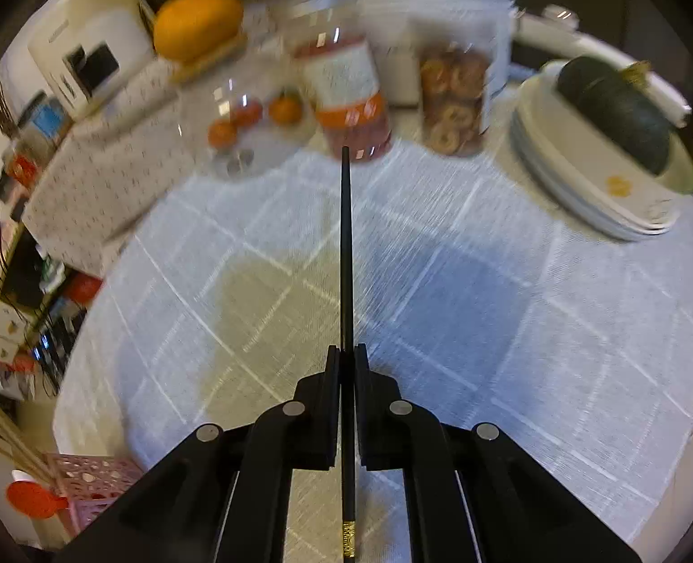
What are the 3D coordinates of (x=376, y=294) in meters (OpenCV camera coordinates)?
(0.018, 0.008, 0.171)

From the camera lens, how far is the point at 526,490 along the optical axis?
0.139 feet

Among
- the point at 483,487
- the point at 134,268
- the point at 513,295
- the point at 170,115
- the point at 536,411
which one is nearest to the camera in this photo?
the point at 483,487

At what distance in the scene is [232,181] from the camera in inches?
9.95

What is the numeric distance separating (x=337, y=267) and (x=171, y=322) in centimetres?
15.5

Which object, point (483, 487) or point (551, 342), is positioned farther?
point (551, 342)

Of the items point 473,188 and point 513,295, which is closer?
point 513,295

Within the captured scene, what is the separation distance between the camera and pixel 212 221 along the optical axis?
9.35 inches

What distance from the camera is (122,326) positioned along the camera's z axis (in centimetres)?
22.5

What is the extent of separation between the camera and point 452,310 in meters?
0.155

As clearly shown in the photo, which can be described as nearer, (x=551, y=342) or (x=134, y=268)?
(x=551, y=342)

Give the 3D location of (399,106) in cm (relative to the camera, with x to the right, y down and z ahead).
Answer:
(5.2, -17.3, 23.1)

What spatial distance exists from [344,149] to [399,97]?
0.092 metres

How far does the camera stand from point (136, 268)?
25.1cm

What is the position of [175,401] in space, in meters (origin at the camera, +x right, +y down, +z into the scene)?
(-0.138, 0.095, 0.177)

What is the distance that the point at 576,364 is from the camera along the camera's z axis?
120mm

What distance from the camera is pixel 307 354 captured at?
0.546ft

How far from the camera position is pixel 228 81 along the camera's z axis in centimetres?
17.6

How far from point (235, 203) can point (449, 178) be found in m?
0.187

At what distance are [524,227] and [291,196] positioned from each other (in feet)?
0.594

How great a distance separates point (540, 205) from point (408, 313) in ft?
0.428

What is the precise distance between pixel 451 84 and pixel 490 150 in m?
0.074

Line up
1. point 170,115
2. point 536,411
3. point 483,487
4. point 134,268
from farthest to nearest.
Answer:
point 170,115
point 134,268
point 536,411
point 483,487
